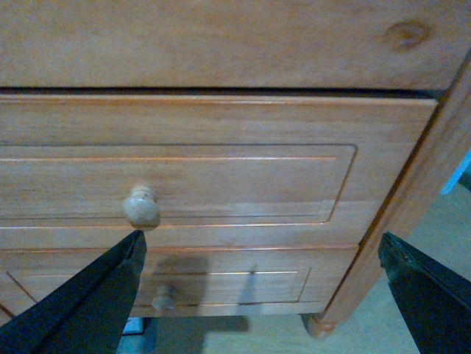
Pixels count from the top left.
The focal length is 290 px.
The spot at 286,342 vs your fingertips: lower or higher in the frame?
lower
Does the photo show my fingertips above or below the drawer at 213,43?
below
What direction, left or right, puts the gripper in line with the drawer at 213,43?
left
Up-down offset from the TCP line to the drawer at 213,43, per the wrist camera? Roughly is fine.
up 0.06 m
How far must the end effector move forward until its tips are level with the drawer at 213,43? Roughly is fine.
0.08 m
